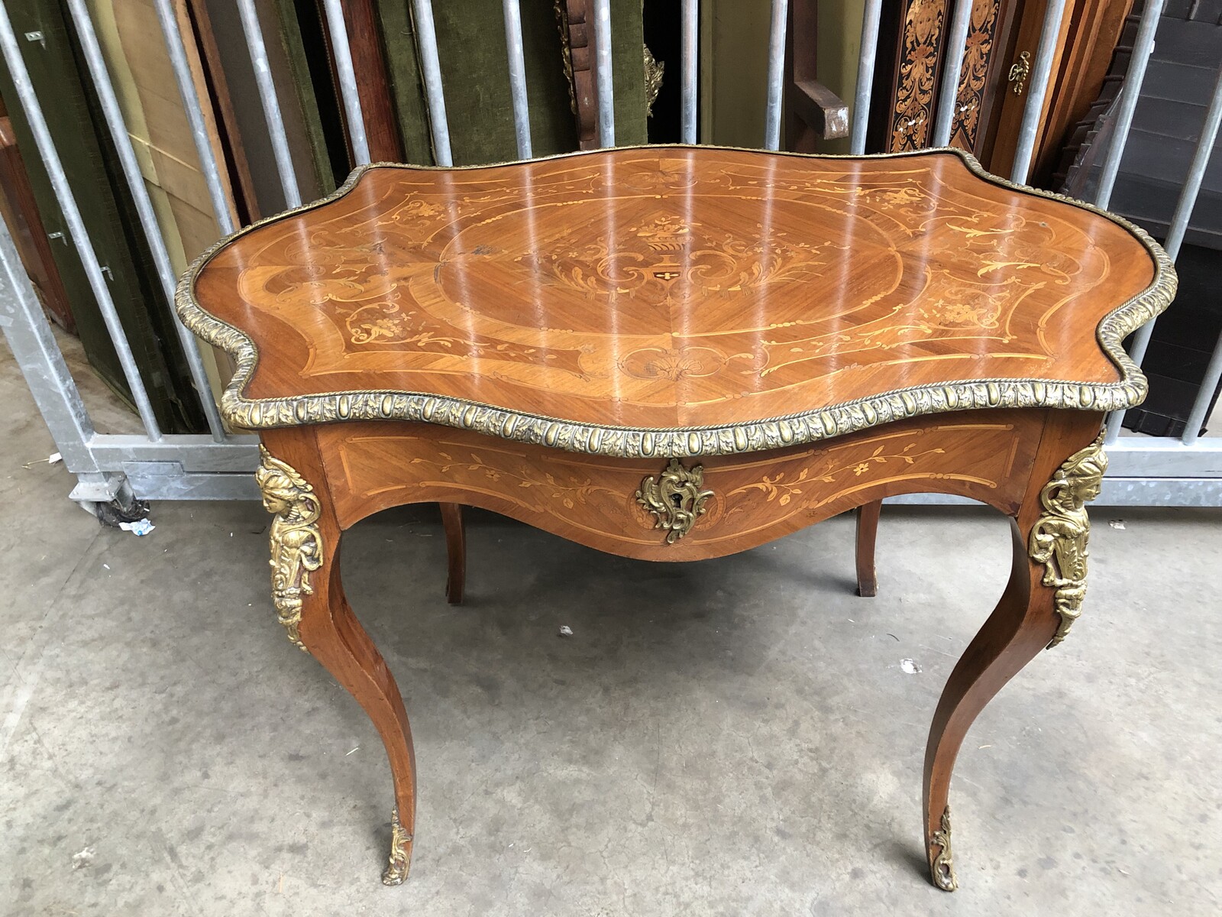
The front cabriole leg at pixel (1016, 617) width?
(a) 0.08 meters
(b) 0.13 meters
a
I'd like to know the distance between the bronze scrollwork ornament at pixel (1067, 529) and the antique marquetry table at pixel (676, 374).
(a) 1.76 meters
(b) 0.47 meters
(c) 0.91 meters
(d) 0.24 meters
b
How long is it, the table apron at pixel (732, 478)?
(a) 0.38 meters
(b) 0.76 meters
b
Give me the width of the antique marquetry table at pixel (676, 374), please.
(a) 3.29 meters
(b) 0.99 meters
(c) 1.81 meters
b
